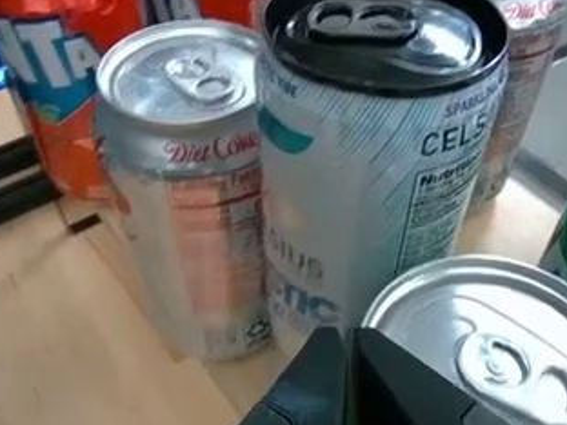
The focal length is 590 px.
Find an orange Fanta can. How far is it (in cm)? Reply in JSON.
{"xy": [51, 46], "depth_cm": 23.1}
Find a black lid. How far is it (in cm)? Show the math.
Location: (389, 42)
Edge pixels: (264, 30), (506, 30)
Span in pixels = 506 − 264 = 242 px
Physical span ≈ 5.3 cm
Distance = focal length × physical span / span in pixels = 590 × 5.3 / 242 = 12.9 cm
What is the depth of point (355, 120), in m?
0.117
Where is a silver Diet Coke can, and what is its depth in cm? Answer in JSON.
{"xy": [195, 182], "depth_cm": 17.1}
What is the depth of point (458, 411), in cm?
7.2
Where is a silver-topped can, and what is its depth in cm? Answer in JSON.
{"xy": [509, 364], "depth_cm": 11.7}
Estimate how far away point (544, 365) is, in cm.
11.5
